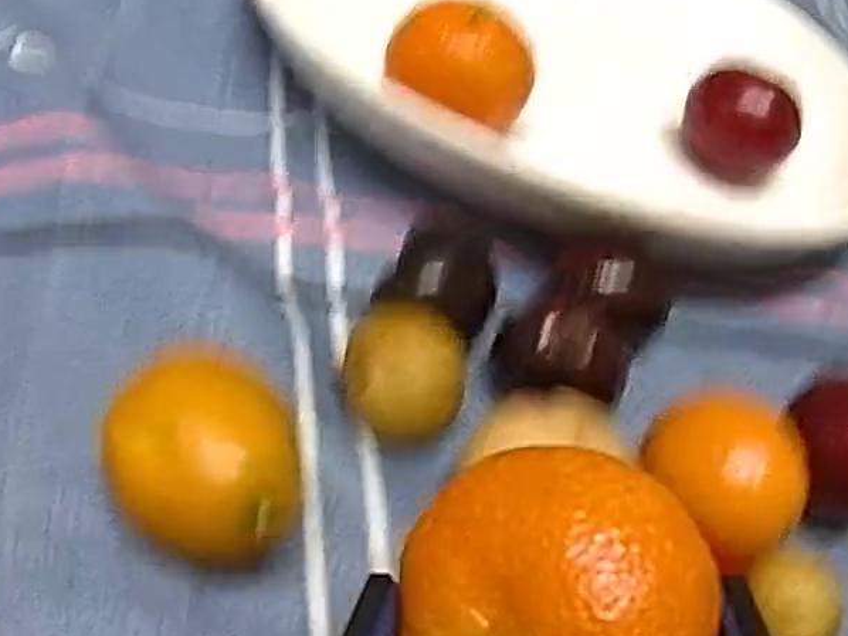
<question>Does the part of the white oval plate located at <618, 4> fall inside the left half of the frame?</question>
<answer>no</answer>
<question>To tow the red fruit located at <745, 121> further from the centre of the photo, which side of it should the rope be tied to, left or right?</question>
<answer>right</answer>
